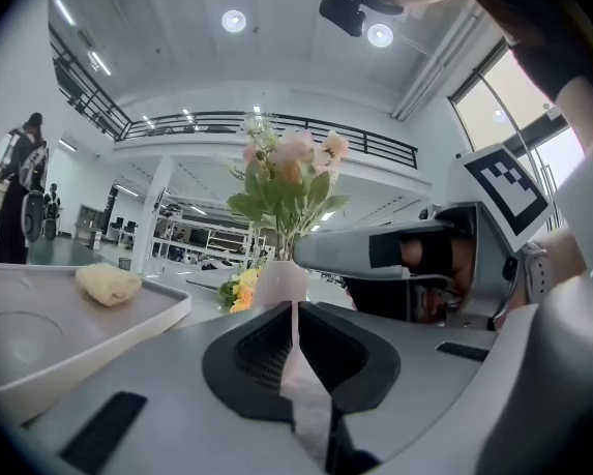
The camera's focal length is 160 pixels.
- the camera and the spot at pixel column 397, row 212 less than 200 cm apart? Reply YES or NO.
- NO.
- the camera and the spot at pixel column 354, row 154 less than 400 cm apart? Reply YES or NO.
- YES.
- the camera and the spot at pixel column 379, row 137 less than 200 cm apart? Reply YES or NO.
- NO.
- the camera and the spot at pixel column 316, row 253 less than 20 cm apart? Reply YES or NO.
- YES.
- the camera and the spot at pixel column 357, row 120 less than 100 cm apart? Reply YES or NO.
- NO.
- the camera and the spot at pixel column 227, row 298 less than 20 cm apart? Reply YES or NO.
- NO.
